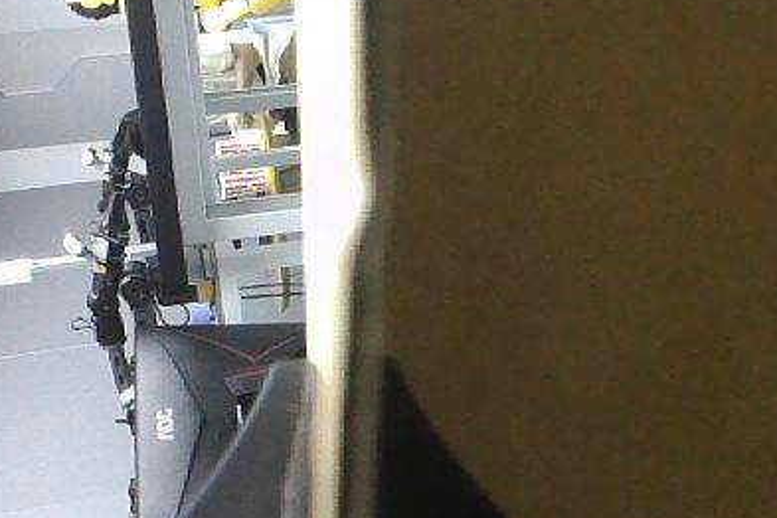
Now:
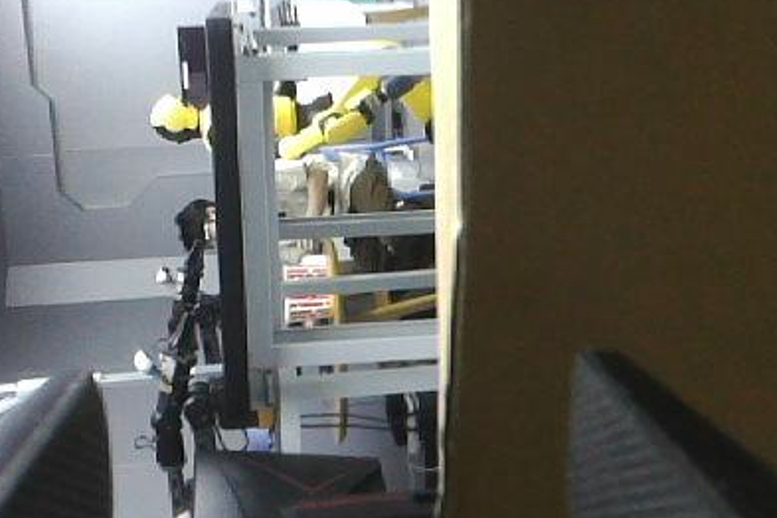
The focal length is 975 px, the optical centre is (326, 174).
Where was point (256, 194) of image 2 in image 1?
[178, 67]
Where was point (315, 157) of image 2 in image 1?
[241, 31]
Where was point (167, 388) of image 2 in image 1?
[100, 269]
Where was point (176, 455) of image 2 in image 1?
[116, 334]
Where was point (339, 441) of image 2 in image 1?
[282, 309]
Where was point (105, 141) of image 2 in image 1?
[21, 24]
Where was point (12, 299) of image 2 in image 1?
out of view
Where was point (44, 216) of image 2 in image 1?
out of view
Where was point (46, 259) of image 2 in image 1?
out of view
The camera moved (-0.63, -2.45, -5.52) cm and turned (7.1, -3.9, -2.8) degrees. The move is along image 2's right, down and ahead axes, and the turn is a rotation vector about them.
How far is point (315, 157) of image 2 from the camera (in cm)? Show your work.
Match in image 1: (241, 31)
Lens distortion: small
Corrected for the turn = (241, 31) rotated by (-7.1, 3.9, 2.8) degrees = (312, 151)
Parallax in y = 151 − 157 = -6 px, too small to triangulate
Depth ≈ 365.9 cm
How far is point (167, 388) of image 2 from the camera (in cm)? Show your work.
Match in image 1: (100, 269)
Lens distortion: small
Corrected for the turn = (100, 269) rotated by (-7.1, 3.9, 2.8) degrees = (158, 381)
Parallax in x = 158 − 167 = -9 px, too small to triangulate
Depth ≈ 214.4 cm
